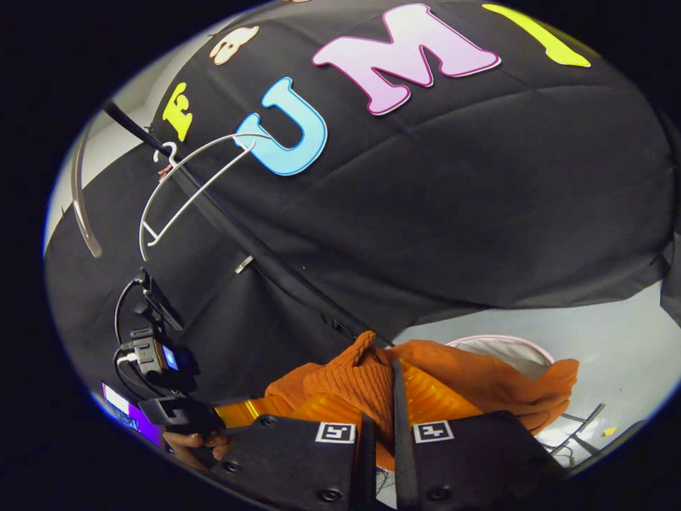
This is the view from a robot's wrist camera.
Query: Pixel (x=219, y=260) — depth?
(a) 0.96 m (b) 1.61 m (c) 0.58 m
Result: a
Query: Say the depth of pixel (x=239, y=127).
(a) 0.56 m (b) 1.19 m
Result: a
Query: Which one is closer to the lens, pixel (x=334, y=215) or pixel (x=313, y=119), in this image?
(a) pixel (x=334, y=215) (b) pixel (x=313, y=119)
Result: b
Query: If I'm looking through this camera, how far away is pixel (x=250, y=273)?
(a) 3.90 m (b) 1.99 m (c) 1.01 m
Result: c
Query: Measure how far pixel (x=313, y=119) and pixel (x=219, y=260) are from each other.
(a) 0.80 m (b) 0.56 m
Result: a
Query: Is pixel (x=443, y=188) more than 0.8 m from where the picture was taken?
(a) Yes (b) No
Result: b
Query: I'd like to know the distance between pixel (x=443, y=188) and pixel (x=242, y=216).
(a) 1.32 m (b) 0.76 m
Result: b
